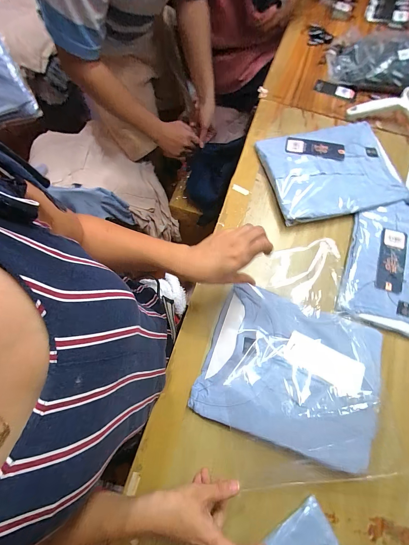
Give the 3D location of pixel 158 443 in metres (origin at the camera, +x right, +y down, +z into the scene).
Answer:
(-0.066, 0.253, 0.354)

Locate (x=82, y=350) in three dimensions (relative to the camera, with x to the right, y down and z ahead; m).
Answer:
(-0.095, 0.063, 0.195)

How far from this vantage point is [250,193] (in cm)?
50.8

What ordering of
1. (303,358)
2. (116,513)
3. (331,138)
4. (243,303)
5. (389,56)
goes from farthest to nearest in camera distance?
(389,56) → (331,138) → (243,303) → (303,358) → (116,513)

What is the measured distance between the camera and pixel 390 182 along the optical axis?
1.608 ft

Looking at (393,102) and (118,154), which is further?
(118,154)

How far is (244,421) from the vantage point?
34.0cm

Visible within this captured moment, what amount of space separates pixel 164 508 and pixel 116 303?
242 mm

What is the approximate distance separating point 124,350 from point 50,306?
8.1 centimetres

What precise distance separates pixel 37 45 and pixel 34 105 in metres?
0.991

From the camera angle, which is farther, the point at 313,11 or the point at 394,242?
the point at 313,11

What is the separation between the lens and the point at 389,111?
582 mm

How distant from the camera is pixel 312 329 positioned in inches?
15.40

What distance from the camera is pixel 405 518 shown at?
31.4 centimetres

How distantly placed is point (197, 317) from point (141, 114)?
0.629 meters

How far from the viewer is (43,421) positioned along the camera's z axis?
0.568 ft

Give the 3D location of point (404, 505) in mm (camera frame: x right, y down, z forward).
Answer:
(282, 328, 319)

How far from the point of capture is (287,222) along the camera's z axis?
463mm

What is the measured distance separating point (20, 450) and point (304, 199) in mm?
509

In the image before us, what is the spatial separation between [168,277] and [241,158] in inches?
12.01

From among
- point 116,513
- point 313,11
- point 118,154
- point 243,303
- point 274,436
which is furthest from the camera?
point 118,154

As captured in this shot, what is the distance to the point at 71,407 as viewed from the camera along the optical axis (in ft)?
0.612
